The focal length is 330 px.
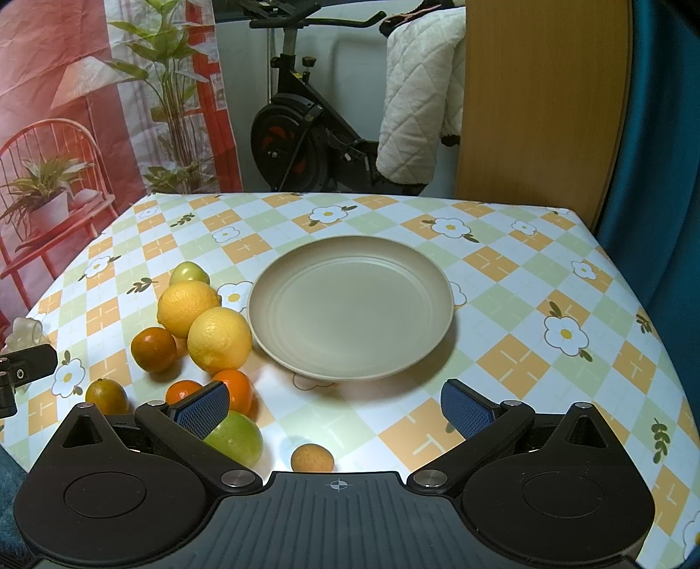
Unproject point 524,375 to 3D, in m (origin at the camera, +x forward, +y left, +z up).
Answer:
(0.252, -0.167, -0.061)

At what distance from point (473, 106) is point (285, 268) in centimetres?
48.0

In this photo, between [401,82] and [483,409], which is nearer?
[483,409]

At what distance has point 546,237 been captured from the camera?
1.324ft

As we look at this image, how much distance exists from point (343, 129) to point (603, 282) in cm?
99.9

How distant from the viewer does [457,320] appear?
30.6 centimetres

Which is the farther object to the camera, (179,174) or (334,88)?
(334,88)

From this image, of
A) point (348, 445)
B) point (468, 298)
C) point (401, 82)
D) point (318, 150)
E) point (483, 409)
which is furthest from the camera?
point (318, 150)

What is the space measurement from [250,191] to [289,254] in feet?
4.493

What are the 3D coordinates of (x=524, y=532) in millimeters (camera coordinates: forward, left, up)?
(36, -30, -36)

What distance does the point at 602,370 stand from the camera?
0.239 meters

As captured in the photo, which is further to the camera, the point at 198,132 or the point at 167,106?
the point at 198,132

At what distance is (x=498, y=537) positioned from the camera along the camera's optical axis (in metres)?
0.037

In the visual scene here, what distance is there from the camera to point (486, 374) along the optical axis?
25.8 cm

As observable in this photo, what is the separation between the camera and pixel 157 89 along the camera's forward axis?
2.453 ft

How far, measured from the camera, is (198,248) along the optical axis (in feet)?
1.421

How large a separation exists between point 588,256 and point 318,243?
1.263 feet

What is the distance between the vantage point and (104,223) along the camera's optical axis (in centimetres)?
82.8

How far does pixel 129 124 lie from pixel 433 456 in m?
1.107

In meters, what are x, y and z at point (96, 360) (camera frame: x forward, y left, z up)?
(0.295, 0.271, -0.060)

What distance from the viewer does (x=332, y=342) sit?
11.58 inches

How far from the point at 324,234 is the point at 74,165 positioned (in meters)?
0.846

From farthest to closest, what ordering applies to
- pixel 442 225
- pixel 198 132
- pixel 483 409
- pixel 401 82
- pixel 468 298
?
pixel 198 132 → pixel 401 82 → pixel 442 225 → pixel 468 298 → pixel 483 409
